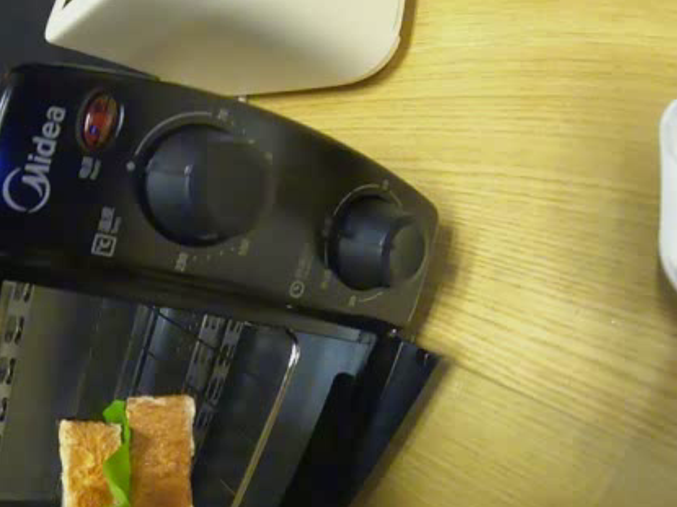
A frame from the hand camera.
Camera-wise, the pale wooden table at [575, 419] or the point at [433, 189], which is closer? the pale wooden table at [575, 419]
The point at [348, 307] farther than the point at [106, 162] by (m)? ~0.068 meters
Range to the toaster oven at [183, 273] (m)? ~0.137 meters
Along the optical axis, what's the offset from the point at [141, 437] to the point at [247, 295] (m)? ~0.036 meters
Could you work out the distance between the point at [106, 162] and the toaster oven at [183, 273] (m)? ~0.039 meters
